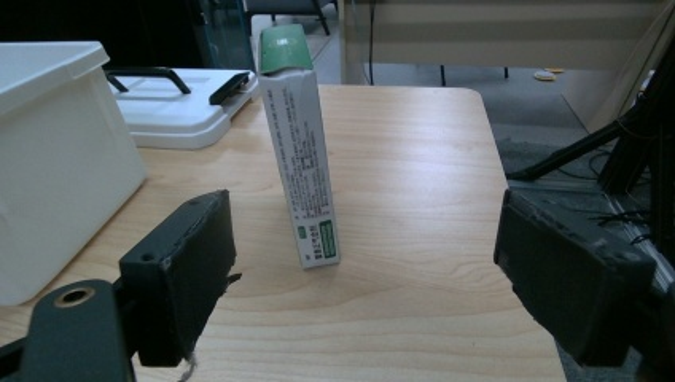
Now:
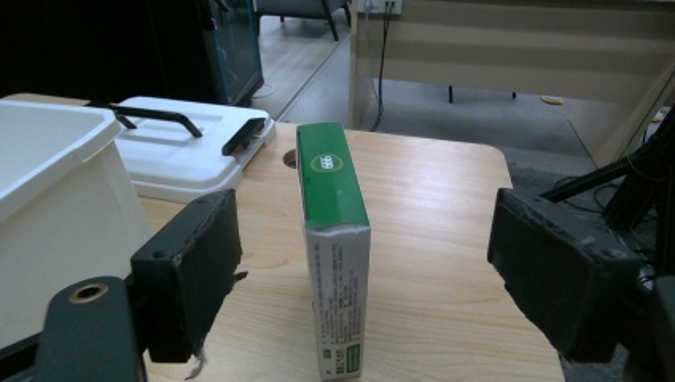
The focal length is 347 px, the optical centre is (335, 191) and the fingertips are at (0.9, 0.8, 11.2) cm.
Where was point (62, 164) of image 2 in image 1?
[55, 76]
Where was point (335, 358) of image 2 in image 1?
[310, 238]
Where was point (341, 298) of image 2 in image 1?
[302, 157]
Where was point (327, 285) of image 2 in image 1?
[287, 141]
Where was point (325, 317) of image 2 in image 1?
[292, 183]
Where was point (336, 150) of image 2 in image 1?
[292, 36]
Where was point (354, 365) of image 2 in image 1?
[330, 248]
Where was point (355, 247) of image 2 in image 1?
[304, 92]
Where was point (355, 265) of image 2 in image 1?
[308, 115]
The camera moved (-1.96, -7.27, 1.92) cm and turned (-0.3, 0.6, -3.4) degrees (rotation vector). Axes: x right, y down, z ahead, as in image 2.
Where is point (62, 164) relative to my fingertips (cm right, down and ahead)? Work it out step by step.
Match in image 1: (55, 76)
Lens distortion: small
With the camera's turn undone = (55, 76) rotated by (0.3, -0.6, 3.4) degrees = (56, 56)
Disparity in y = 56 - 164 = -108 px
Pixels from centre = 56 - 191 = -135 px
Depth = (focal length * move down - pixels from centre * move ahead) / disparity = (347 * (-7.27) - (-135) * 1.92) / (-108) = (-2522.69 - (-259.2)) / (-108) = -2263.49 / (-108) = 21.0 cm
Right of the camera: about -16.8 cm
Down from the camera: about -1.7 cm
From the fingertips = (right, down, depth) - fingertips = (-16.8, -1.7, 21.0) - (0.9, 0.8, 11.2) = (-17.7, -2.5, 9.8) cm
If I closed now, would that point be between the fingertips? no
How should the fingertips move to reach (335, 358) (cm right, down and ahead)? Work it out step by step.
Match in image 1: (310, 238)
Lens distortion: small
With the camera's turn undone = (310, 238) rotated by (0.3, -0.6, 3.4) degrees = (304, 235)
Disparity in y = 235 - 358 = -123 px
Pixels from centre = 235 - 191 = 44 px
Depth = (focal length * move down - pixels from centre * move ahead) / disparity = (347 * (-7.27) - 44 * 1.92) / (-123) = (-2522.69 - 84.48) / (-123) = -2607.17 / (-123) = 21.2 cm
Right of the camera = (x - centre x) * depth / focal length = (335 - 335) * 21.2 / 347 = 0.0 cm
Down from the camera = (y - centre y) * depth / focal length = (358 - 191) * 21.2 / 347 = 10.2 cm
From the fingertips = (right, down, depth) - fingertips = (0.0, 10.2, 21.2) - (0.9, 0.8, 11.2) = (-0.9, 9.4, 10.0) cm
If I closed now, would that point be between the fingertips? no
